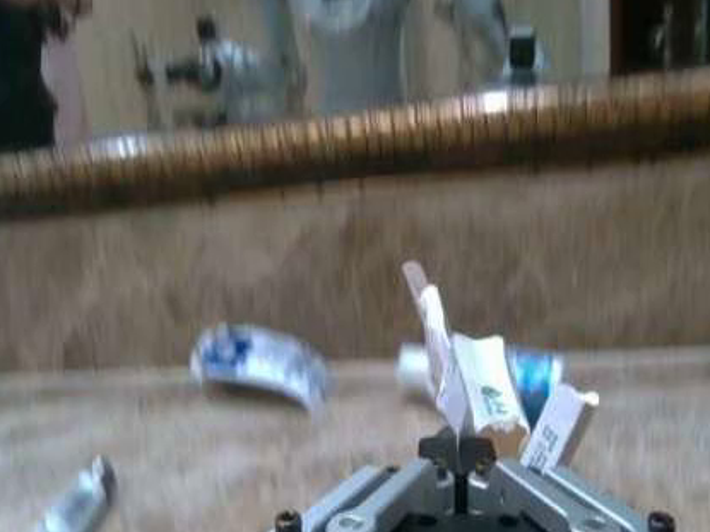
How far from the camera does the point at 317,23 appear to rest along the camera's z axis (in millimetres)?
1277

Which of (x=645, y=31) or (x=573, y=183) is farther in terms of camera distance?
(x=645, y=31)

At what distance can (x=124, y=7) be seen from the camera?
230.3 centimetres

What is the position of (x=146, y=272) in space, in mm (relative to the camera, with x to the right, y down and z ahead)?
(-204, 5, 580)

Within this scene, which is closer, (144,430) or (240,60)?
(144,430)

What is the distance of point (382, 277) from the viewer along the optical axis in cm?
51.2

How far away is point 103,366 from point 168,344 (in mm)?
82

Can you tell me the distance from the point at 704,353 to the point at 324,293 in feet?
1.119

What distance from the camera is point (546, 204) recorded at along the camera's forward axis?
0.457 m

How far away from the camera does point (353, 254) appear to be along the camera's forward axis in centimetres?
51.6

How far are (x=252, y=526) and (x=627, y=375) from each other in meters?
0.306

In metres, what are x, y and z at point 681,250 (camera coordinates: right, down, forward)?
(0.272, -0.010, 0.432)

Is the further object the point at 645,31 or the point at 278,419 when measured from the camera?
the point at 645,31

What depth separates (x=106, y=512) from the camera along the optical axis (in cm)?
42.2

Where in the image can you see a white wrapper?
(473,377)

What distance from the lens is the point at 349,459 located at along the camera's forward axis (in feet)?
1.379

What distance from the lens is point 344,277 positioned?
523mm

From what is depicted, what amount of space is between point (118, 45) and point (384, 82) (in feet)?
4.488
